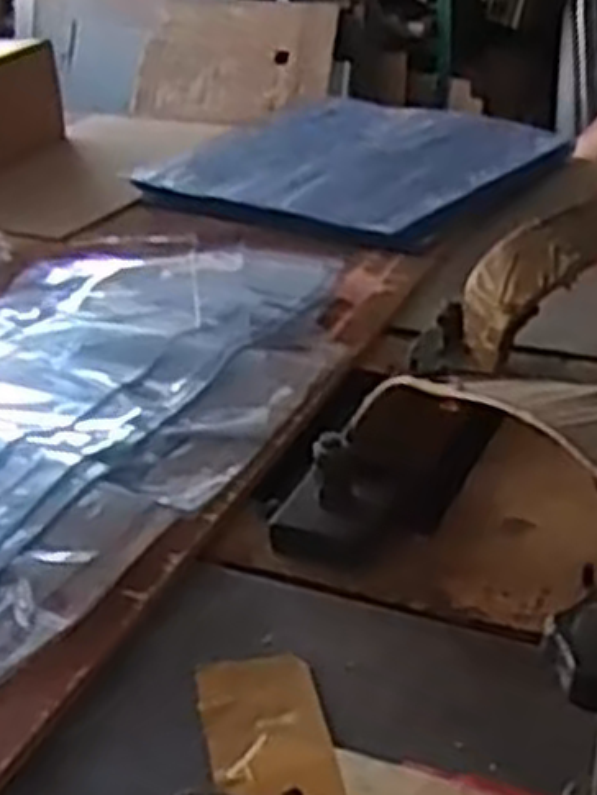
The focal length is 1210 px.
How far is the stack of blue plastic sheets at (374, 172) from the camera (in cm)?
111.2
